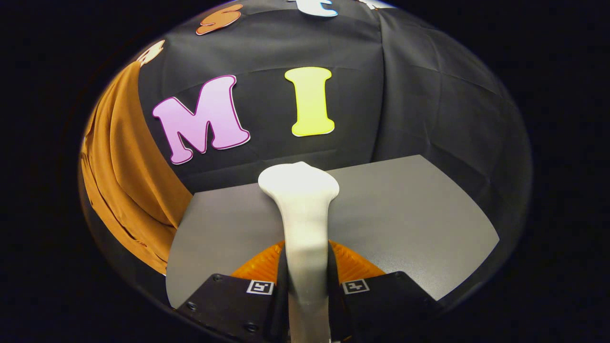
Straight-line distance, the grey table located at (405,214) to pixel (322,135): 0.51 meters.
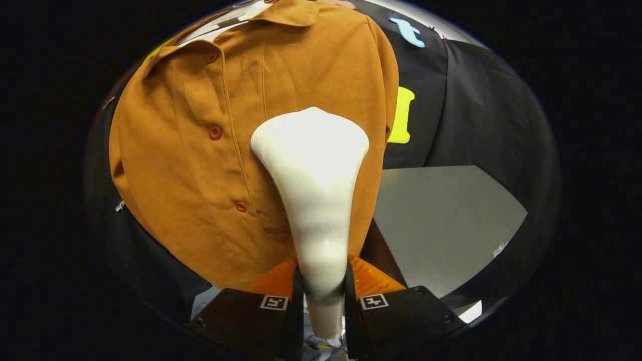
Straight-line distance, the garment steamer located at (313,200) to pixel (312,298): 0.09 meters.
